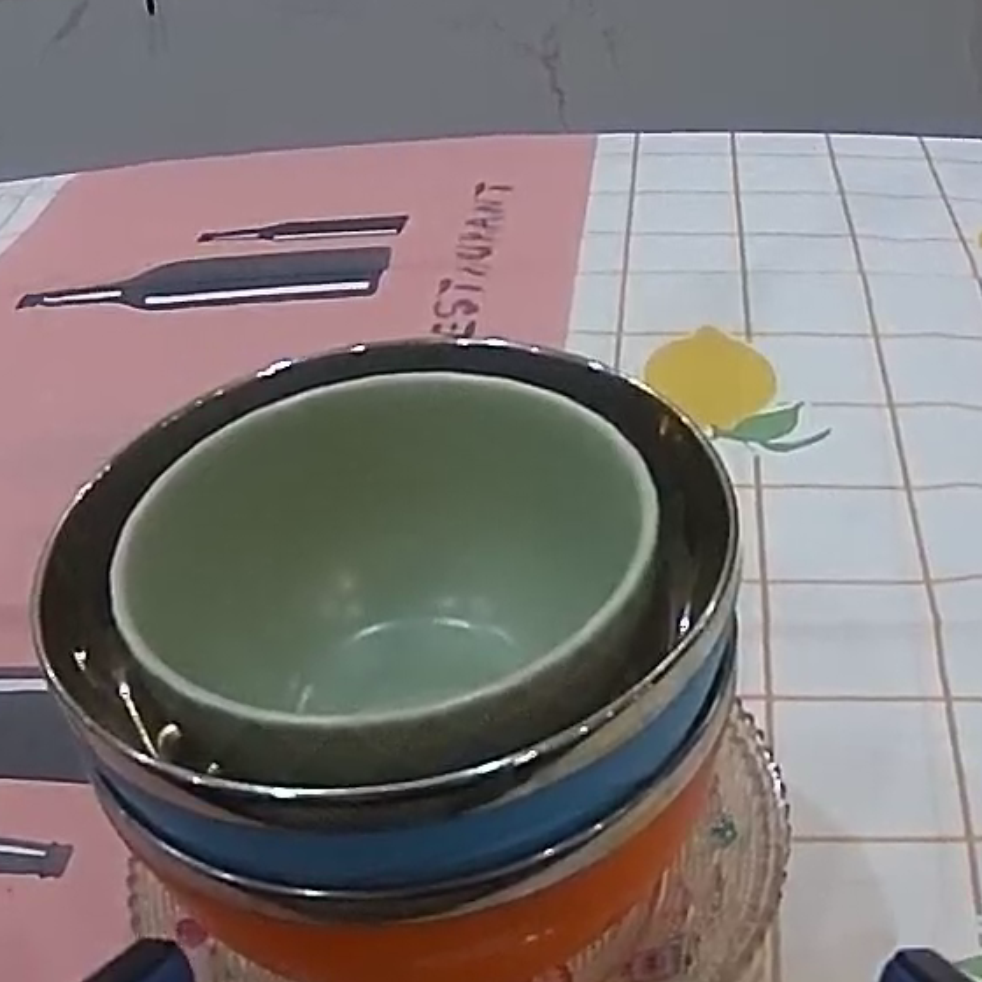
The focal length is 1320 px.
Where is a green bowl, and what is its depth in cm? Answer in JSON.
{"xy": [388, 576], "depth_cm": 26.7}
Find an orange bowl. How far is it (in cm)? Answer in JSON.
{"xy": [407, 963], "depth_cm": 22.1}
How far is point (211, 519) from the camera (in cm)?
25.0
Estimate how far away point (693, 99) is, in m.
1.545
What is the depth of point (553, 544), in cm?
25.3
